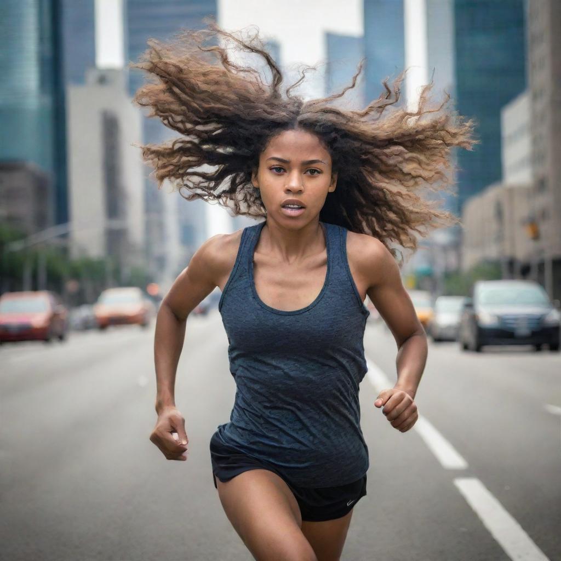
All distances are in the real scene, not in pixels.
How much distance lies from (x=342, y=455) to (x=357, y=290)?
0.49 metres

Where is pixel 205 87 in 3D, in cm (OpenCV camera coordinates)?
(-25, -64, 346)

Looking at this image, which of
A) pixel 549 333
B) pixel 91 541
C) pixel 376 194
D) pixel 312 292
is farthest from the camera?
pixel 549 333

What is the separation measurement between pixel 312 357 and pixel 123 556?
8.36ft

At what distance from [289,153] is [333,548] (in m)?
1.22

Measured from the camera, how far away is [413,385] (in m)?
3.17

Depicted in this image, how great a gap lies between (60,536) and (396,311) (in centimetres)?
308

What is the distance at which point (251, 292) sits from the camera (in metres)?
3.06

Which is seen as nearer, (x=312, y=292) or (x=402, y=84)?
(x=312, y=292)

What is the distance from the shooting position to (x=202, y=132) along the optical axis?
3.60m

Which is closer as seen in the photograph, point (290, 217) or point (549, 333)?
point (290, 217)

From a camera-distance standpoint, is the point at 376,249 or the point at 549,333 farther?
the point at 549,333

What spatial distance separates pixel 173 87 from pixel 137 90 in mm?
156

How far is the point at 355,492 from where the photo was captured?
3.17 meters

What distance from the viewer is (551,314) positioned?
22641mm

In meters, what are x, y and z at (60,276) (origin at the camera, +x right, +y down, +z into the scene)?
(-16.84, -0.31, 79.50)

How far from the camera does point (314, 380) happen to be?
3.01 m

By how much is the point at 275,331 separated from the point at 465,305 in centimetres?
2147

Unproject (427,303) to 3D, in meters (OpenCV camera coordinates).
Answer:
(5.87, 0.91, 41.59)

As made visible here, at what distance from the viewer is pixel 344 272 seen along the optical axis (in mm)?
3084

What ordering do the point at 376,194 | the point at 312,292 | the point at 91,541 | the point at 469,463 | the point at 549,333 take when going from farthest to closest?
1. the point at 549,333
2. the point at 469,463
3. the point at 91,541
4. the point at 376,194
5. the point at 312,292

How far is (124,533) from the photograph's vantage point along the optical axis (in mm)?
5637

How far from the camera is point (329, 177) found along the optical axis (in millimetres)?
3268
